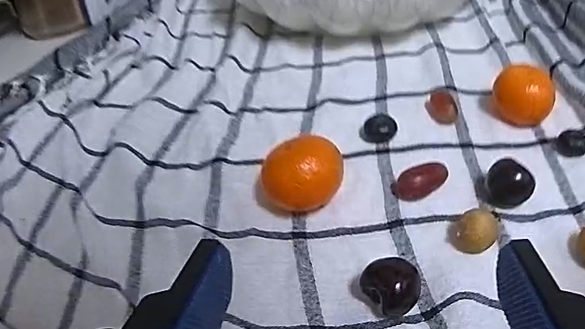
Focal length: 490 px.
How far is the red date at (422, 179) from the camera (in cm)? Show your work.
Physical size ≈ 3.4 cm
Edge pixels: (394, 194), (446, 168)
Apparent size = √((446 − 394)² + (194 − 168)²) = 58 px
Distance = focal length × physical size / apparent size = 490 × 3.4 / 58 = 28.7 cm
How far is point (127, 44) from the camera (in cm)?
43.4
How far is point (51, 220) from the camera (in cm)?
26.5
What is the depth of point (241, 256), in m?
0.247
